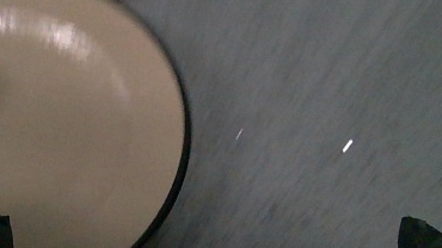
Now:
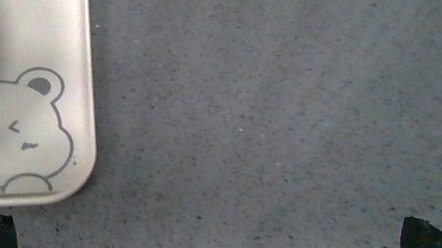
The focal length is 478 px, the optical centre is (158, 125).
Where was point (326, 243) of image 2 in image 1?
[327, 60]
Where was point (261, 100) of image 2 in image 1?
out of view
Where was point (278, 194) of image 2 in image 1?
[294, 24]
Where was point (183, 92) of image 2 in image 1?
out of view
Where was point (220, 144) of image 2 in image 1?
out of view
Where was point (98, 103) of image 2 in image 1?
out of view
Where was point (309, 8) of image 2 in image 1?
out of view
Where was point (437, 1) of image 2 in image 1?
out of view
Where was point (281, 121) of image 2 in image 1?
out of view
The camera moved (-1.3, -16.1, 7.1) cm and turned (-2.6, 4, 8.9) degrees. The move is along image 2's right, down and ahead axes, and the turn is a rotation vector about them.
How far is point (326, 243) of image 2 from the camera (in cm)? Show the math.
Same point in image 1: (327, 60)
Lens distortion: small
Without the rotation = (327, 60) rotated by (2.6, -4, -8.9) degrees = (278, 17)
Disparity in y = 17 − 243 = -226 px
Pixels from centre = 17 − 125 = -108 px
Depth = (focal length × move down − pixels from centre × move ahead) / disparity = (478 × (-16.1) − (-108) × 7.1) / (-226) = (-7695.8 − (-766.8)) / (-226) = -6929 / (-226) = 30.7 cm
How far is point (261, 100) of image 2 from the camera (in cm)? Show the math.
Same point in image 1: out of view, so can't triangulate
Depth by eye ≈ 36.1 cm
